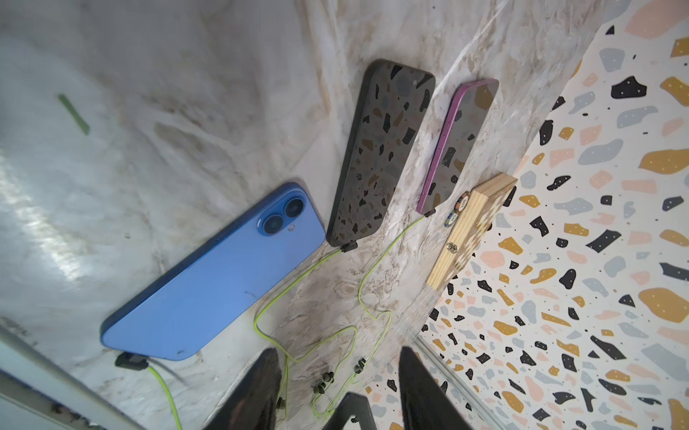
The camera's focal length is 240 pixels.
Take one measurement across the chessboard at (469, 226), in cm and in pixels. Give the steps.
True span ≈ 25.7 cm
Edges: (433, 287), (502, 173)
Span in pixels = sqrt((502 - 433)^2 + (287 - 173)^2) = 133 px
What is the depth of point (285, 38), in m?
0.12
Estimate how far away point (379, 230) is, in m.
0.28
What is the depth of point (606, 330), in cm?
52.8
